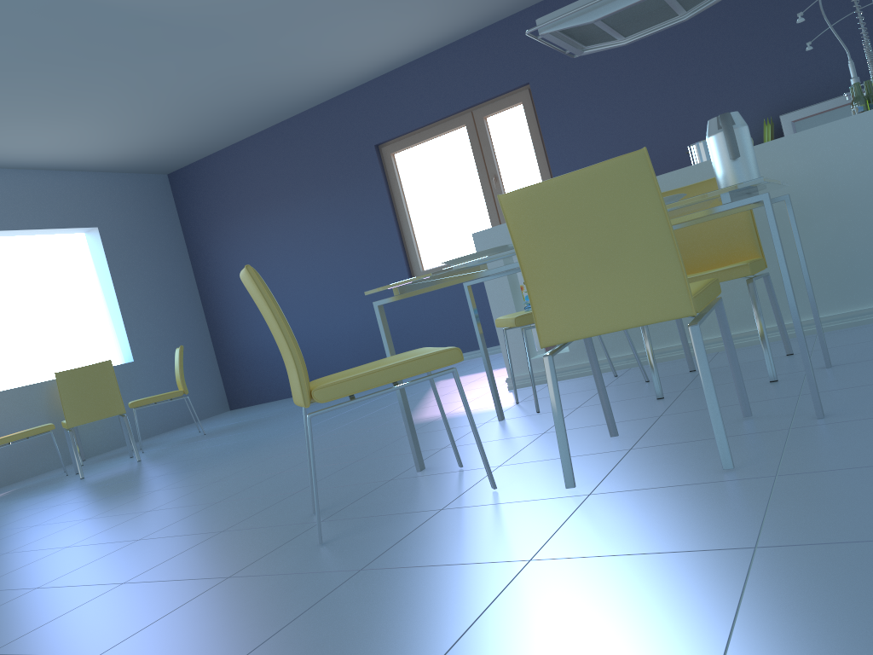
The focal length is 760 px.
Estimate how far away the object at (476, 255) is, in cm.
227.7
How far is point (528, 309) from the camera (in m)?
3.96
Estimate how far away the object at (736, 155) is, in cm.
217.8
